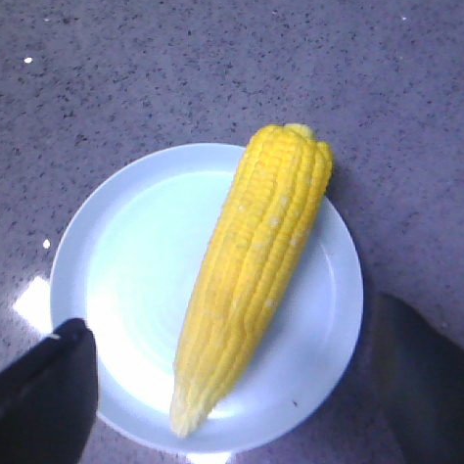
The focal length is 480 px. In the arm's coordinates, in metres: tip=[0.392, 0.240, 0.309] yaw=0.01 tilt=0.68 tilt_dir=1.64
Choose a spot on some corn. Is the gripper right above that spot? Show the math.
Corn: at (271, 207)
Where the gripper would land: (253, 366)
Error right in the image ≈ 0.013 m
Error up in the image ≈ 0.077 m
Image right, in the arm's axes = (cos(yaw), sin(yaw)) = (cos(0.01), sin(0.01)) = (1.000, 0.010)
Image up, in the arm's axes = (-sin(yaw), cos(yaw)) = (-0.010, 1.000)
Move = error right × image right + error up × image up = 0.013 × (1.000, 0.010) + 0.077 × (-0.010, 1.000) = (0.012, 0.077) m
New position = tip + move = (0.392, 0.240) + (0.012, 0.077) = (0.404, 0.317) m
Length of the move = √(0.012² + 0.077²) = 0.078 m
Lined up (within 0.02 m)? 0.078 ≥ 0.02, so no
